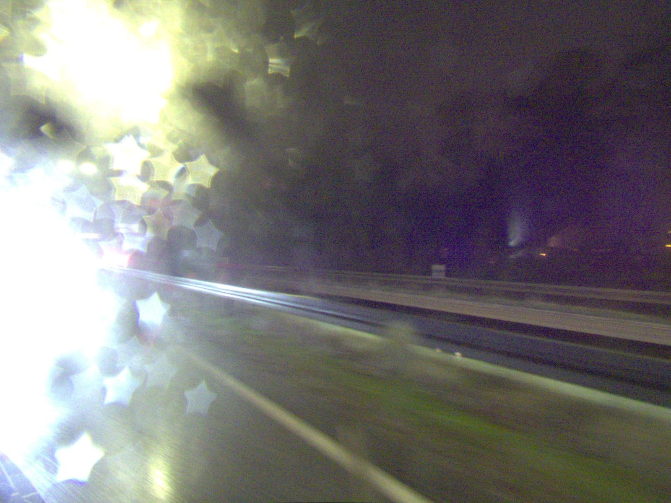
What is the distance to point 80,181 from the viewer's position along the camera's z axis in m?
43.5

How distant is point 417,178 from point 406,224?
29.3 m

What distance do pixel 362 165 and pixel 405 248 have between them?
22.0ft

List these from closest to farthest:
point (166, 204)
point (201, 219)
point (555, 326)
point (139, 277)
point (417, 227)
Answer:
1. point (555, 326)
2. point (139, 277)
3. point (417, 227)
4. point (201, 219)
5. point (166, 204)

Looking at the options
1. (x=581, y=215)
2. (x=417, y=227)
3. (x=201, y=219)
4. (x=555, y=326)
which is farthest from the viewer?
(x=201, y=219)

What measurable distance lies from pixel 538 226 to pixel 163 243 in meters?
69.2

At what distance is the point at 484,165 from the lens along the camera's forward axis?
4267 cm

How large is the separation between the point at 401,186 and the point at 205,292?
73.3 ft

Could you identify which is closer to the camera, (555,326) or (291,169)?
(555,326)

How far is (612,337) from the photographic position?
8338 mm

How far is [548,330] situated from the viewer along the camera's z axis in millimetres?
8953

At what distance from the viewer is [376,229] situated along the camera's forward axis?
91.7ft

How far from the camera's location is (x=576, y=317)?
11901 mm

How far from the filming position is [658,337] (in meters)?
8.46

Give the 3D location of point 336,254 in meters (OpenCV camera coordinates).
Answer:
(0.06, 0.21, 28.95)

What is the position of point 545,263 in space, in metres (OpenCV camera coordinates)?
(10.29, 0.58, 20.72)

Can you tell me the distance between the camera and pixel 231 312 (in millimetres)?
8708

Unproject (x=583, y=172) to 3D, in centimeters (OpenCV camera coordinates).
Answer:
(1543, -482, 2632)

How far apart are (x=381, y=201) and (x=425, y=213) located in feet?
83.6

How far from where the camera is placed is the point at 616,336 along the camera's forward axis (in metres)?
8.35

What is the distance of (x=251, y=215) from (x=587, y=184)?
2118 inches

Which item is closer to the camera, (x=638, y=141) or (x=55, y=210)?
(x=638, y=141)

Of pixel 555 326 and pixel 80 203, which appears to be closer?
pixel 555 326
